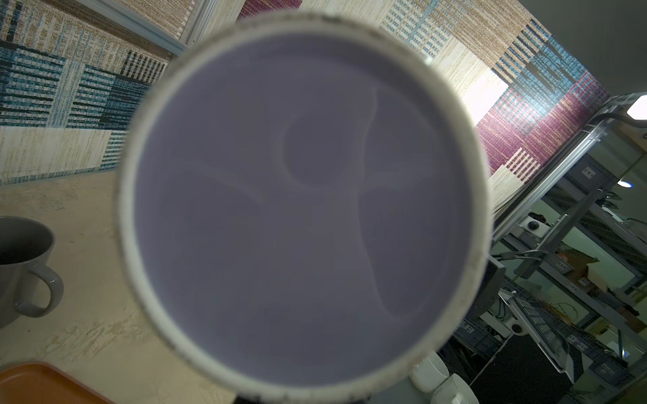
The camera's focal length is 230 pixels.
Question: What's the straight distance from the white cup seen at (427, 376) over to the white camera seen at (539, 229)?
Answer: about 51.6 centimeters

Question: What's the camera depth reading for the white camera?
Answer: about 62.6 centimeters

